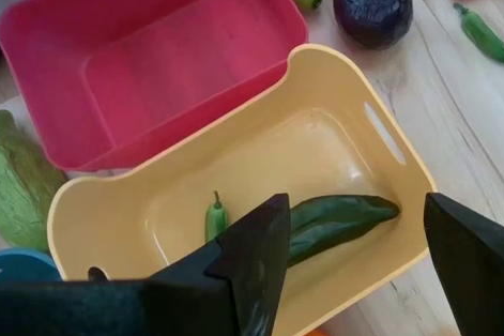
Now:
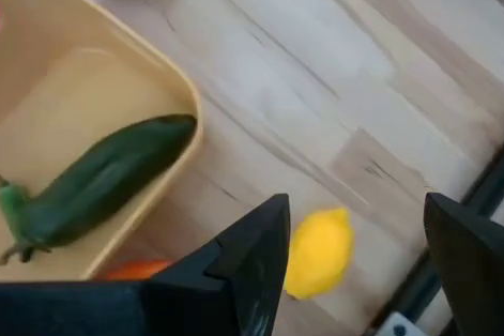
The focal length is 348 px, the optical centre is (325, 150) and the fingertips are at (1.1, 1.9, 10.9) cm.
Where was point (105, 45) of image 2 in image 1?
[337, 113]
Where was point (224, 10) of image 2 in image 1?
[445, 108]
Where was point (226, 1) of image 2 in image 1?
[449, 101]
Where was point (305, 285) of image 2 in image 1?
out of view
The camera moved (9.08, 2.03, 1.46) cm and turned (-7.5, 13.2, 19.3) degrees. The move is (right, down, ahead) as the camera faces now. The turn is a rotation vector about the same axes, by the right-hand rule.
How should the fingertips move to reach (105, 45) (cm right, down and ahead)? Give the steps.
Same point in image 1: (337, 113)
Lens distortion: small
With the camera's turn undone = (337, 113) rotated by (7.5, -13.2, -19.3) degrees = (235, 77)
Shift in x = 235 - 105 = 130 px
Pixels from centre = 235 - 325 = -90 px
Depth = (focal length * move right - pixels from centre * move ahead) / shift = (348 * 9.08 - (-90) * 1.46) / 130 = (3159.84 - (-131.4)) / 130 = 3291.24 / 130 = 25.3 cm
Right of the camera ≈ -16.2 cm
Down from the camera ≈ -7.7 cm
From the fingertips = (right, down, depth) - fingertips = (-16.2, -7.7, 25.3) - (1.1, 1.9, 10.9) = (-17.3, -9.6, 14.4) cm
Between the fingers? no
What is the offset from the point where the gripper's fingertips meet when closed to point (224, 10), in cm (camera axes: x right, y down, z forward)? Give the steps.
Same point in image 1: (445, 108)
Lens distortion: small
With the camera's turn undone = (445, 108) rotated by (7.5, -13.2, -19.3) degrees = (337, 40)
Shift in x = 337 - 224 = 113 px
Pixels from centre = 337 - 325 = 12 px
Depth = (focal length * move right - pixels from centre * move ahead) / shift = (348 * 9.08 - 12 * 1.46) / 113 = (3159.84 - 17.52) / 113 = 3142.32 / 113 = 27.8 cm
Right of the camera ≈ -8.2 cm
Down from the camera ≈ -11.3 cm
From the fingertips = (right, down, depth) - fingertips = (-8.2, -11.3, 27.8) - (1.1, 1.9, 10.9) = (-9.3, -13.2, 16.9) cm
Between the fingers? no
